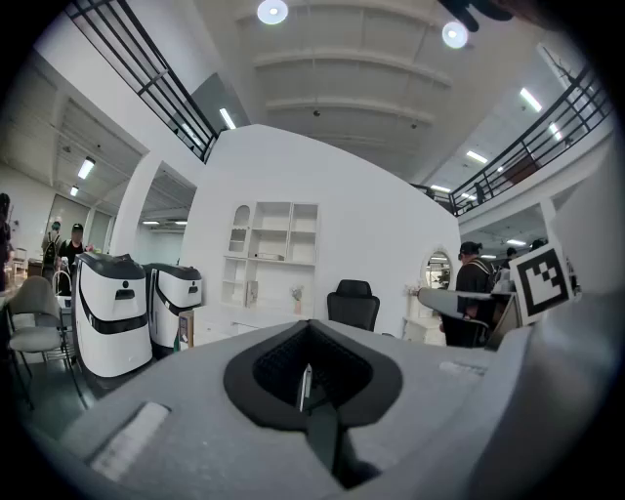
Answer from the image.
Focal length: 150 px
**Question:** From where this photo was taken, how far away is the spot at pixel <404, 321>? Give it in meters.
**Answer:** approx. 1.44 m

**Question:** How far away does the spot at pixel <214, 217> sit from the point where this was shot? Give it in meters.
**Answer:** approx. 1.86 m

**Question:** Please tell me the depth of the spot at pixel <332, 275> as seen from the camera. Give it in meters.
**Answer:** approx. 1.60 m

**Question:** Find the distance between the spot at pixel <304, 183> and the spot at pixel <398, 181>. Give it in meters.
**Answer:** approx. 1.32 m

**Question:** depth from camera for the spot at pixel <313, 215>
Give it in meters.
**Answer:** approx. 1.75 m

